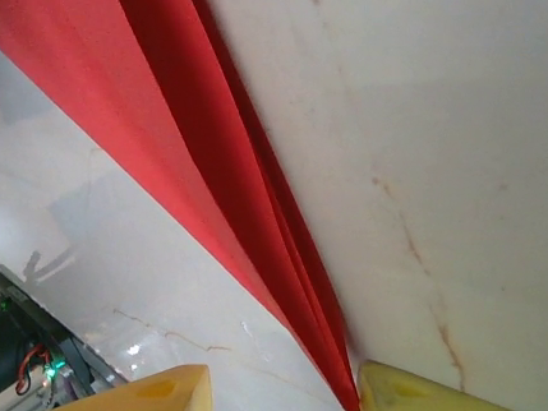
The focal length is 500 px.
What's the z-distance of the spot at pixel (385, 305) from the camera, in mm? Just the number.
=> 79
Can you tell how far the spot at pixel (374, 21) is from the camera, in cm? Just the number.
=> 5.5
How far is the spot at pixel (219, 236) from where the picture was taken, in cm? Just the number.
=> 9.9
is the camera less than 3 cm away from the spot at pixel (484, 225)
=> Nope.
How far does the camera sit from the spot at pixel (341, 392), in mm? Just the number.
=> 90
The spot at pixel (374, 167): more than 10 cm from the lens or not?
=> Nope.
